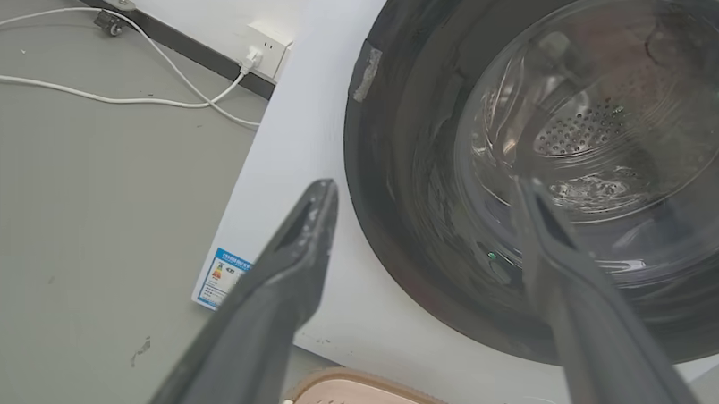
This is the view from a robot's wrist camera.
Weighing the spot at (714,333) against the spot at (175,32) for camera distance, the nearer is the spot at (714,333).
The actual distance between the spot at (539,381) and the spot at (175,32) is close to 112.9 cm.
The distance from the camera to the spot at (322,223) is 9.0 cm.
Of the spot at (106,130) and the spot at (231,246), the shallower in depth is the spot at (231,246).
